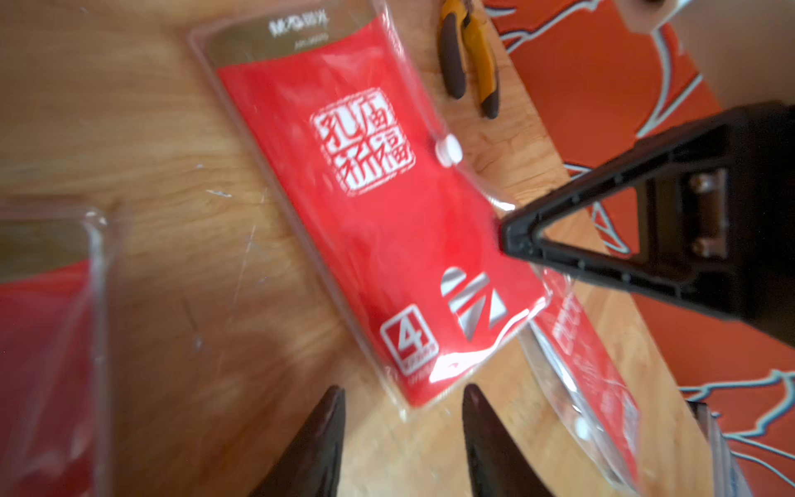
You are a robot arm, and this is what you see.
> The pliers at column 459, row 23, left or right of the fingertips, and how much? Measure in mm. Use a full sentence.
To be in line with the pliers at column 459, row 23, the fingertips should slide 52 mm right.
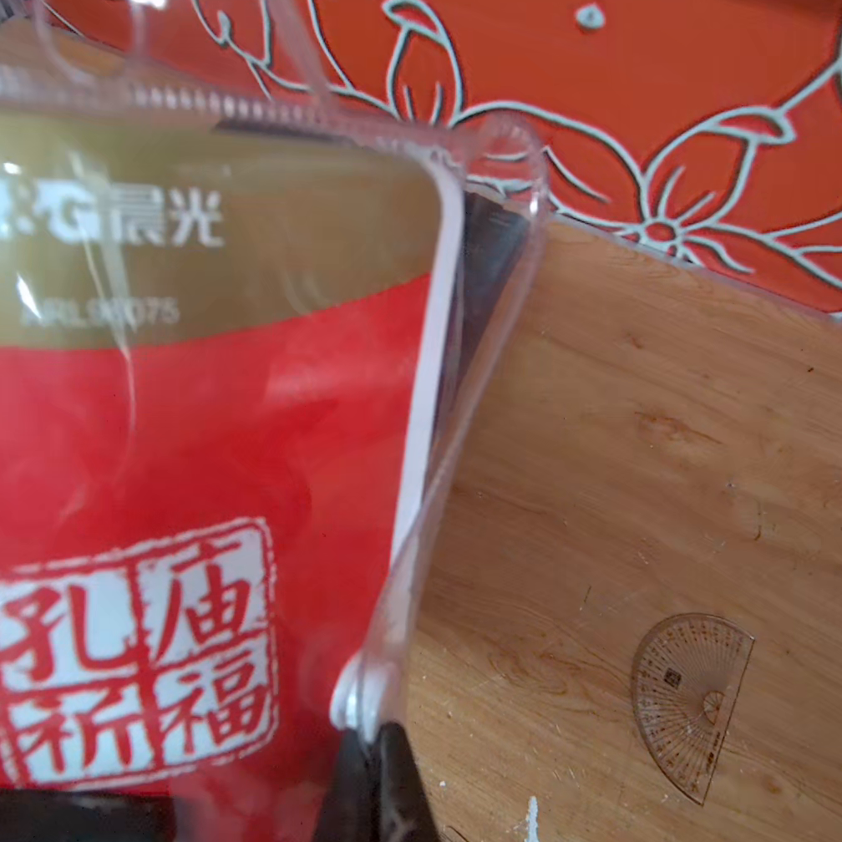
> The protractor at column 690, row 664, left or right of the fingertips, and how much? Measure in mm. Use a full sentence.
To be in line with the protractor at column 690, row 664, the fingertips should slide 185 mm right.
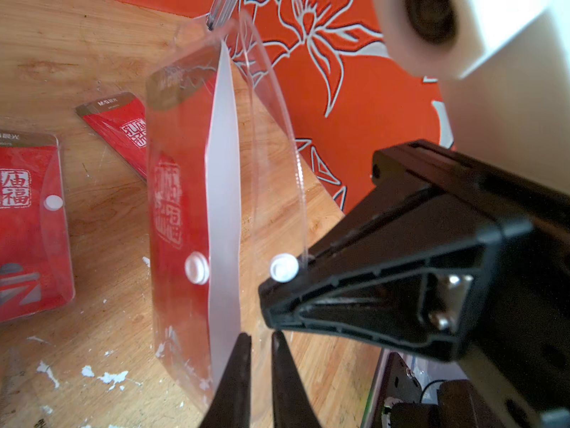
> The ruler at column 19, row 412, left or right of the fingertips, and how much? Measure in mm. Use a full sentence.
To be in line with the ruler at column 19, row 412, the fingertips should slide 160 mm left.
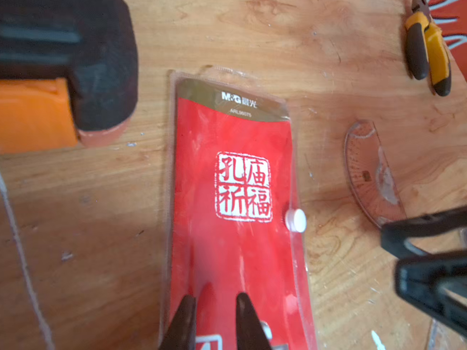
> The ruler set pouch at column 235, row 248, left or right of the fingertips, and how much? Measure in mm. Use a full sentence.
To be in line with the ruler set pouch at column 235, row 248, the fingertips should slide 11 mm right.
